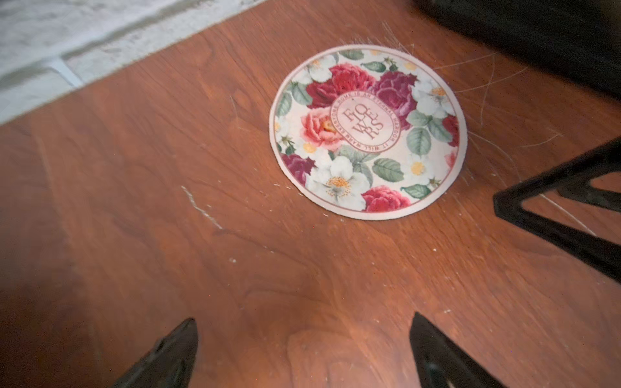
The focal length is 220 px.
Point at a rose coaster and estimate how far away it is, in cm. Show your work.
Position in the image: (369, 134)
Endpoints: (269, 132), (466, 132)
Size in pixels = 466 - 269 = 197 px
Actual size: about 18.6 cm
Depth = focal length * actual size / size in pixels = 220 * 18.6 / 197 = 20.8 cm
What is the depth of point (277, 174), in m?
0.20
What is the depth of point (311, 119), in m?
0.21
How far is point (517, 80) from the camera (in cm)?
22.3
